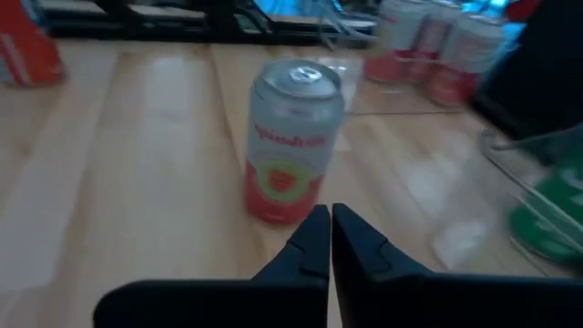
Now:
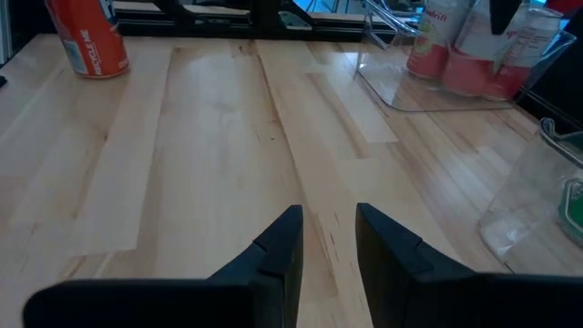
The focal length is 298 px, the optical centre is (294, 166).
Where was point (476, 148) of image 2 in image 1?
[430, 154]
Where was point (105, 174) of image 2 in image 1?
[23, 196]
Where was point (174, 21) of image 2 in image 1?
[120, 23]
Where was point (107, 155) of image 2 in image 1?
[28, 173]
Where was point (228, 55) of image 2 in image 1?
[180, 60]
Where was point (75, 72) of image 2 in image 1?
[1, 79]
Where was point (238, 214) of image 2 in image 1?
[175, 235]
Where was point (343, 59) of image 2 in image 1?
hidden
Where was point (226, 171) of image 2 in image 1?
[166, 187]
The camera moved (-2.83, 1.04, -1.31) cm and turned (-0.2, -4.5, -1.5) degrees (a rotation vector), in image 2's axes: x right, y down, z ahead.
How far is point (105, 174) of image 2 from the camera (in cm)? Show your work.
In image 1: (23, 196)
Lens distortion: small
Without the rotation = (23, 196) rotated by (0.2, 4.5, 1.5) degrees = (62, 187)
Parallax in x = 62 − 105 = -43 px
Pixels from centre = 62 − 294 = -232 px
Depth = (focal length × move right − pixels from centre × move ahead) ÷ parallax = (298 × (-2.83) − (-232) × (-1.31)) ÷ (-43) = (-843.34 − 303.92) ÷ (-43) = -1147.26 ÷ (-43) = 26.7 cm
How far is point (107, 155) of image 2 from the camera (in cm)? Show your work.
In image 1: (28, 173)
Lens distortion: small
Without the rotation = (28, 173) rotated by (0.2, 4.5, 1.5) degrees = (67, 165)
Parallax in x = 67 − 107 = -40 px
Pixels from centre = 67 − 294 = -227 px
Depth = (focal length × move right − pixels from centre × move ahead) ÷ parallax = (298 × (-2.83) − (-227) × (-1.31)) ÷ (-40) = (-843.34 − 297.37) ÷ (-40) = -1140.71 ÷ (-40) = 28.5 cm
